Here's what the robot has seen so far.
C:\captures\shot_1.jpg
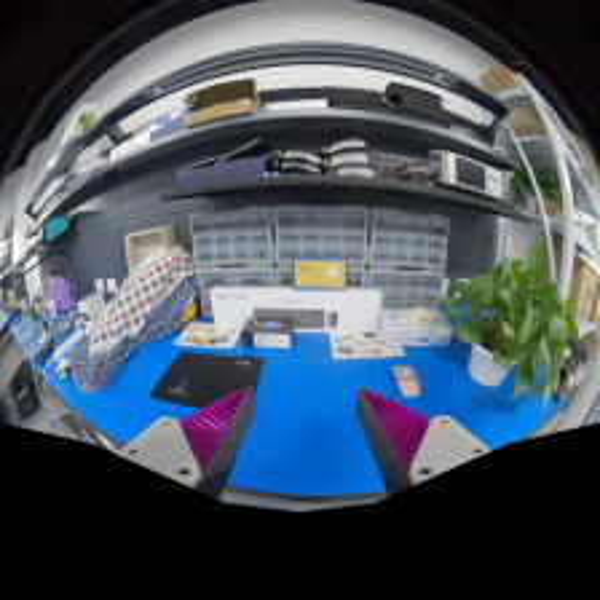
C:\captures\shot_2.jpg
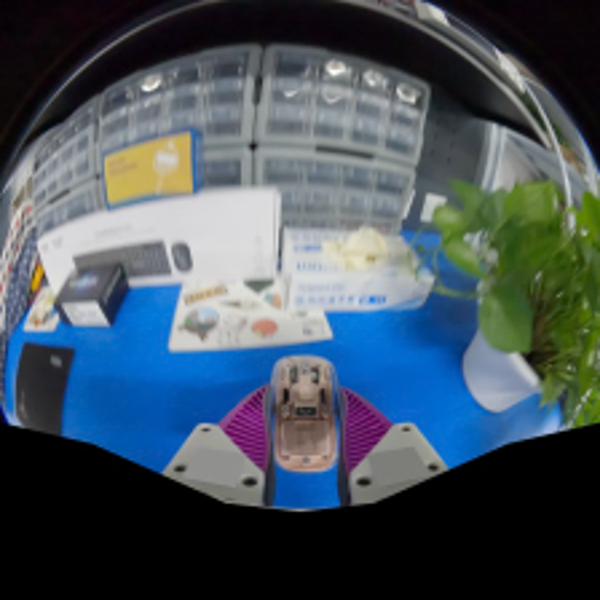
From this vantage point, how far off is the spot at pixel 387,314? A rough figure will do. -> 336 millimeters.
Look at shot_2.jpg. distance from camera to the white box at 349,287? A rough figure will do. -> 306 millimeters.
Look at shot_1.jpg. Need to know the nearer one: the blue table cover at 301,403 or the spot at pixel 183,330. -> The blue table cover at 301,403.
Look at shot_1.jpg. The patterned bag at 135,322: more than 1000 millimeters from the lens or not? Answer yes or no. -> No.
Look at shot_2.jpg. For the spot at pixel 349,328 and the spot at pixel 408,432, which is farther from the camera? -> The spot at pixel 349,328.
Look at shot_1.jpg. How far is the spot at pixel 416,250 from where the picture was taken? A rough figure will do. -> 680 millimeters.
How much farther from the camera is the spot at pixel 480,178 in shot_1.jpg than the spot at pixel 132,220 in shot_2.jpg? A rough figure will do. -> 140 millimeters.
